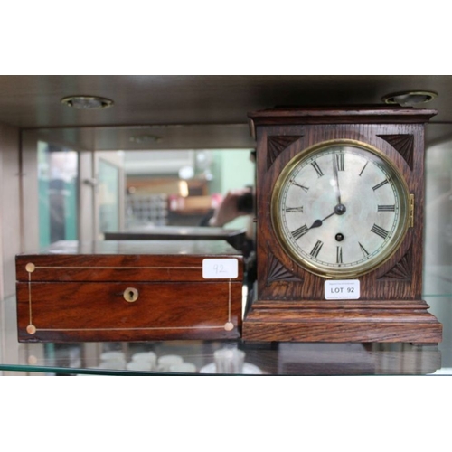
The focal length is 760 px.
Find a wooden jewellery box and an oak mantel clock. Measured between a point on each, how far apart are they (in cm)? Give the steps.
Wooden jewellery box: at (130, 291), depth ≈ 85.7 cm
Oak mantel clock: at (340, 226), depth ≈ 84.4 cm
Offset in the image plane ≈ 24.7 cm
Depth offset = 85.7 − 84.4 = 1.3 cm
Total distance = √(offset in the image plane² + depth offset²) = √(24.7² + 1.3²) = 24.7 cm
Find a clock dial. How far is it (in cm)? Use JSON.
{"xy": [339, 209], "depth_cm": 84.2}
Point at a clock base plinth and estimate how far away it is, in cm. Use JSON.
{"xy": [342, 322], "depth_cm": 83.3}
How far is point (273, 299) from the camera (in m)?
0.850
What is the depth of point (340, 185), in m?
0.844
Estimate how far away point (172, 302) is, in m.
0.858
